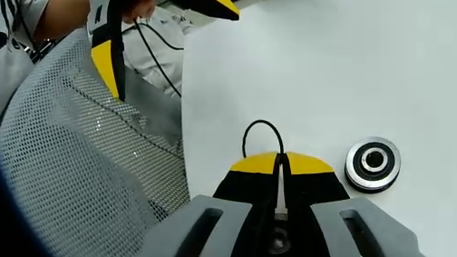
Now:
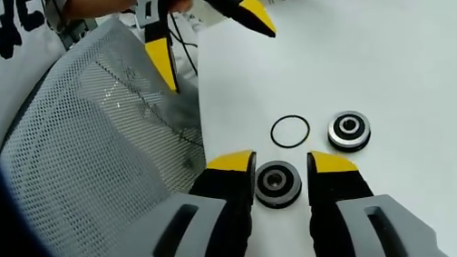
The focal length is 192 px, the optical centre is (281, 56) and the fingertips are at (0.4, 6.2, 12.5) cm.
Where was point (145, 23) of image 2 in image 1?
[93, 28]
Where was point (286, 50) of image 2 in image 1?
[279, 46]
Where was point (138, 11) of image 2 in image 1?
[89, 17]
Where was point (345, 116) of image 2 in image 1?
[369, 146]
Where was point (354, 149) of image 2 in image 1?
[379, 190]
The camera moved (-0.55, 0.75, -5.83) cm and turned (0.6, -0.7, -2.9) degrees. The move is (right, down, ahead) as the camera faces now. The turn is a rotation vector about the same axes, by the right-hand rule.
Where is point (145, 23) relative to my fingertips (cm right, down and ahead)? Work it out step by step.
Same point in image 1: (93, 28)
Lens distortion: too large to triangulate
Depth by eye: about 14.4 cm
Right of the camera: about -12.5 cm
Down from the camera: about -3.1 cm
From the fingertips = (right, down, depth) - fingertips = (-12.5, -3.1, 14.4) - (0.4, 6.2, 12.5) = (-12.9, -9.3, 1.9) cm
Between the fingers? no
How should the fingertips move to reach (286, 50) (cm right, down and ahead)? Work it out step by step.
Same point in image 1: (279, 46)
Lens distortion: small
Without the rotation = (279, 46) rotated by (-0.6, 0.7, 2.9) degrees = (282, 48)
Parallax in x = 282 - 286 = -4 px, too small to triangulate
Depth by eye: about 33.6 cm
Right of the camera = (x - centre x) * depth / focal length = (286 - 281) * 33.6 / 192 = 0.9 cm
Down from the camera = (y - centre y) * depth / focal length = (50 - 56) * 33.6 / 192 = -1.1 cm
From the fingertips = (right, down, depth) - fingertips = (0.9, -1.1, 33.6) - (0.4, 6.2, 12.5) = (0.5, -7.3, 21.1) cm
Between the fingers? no
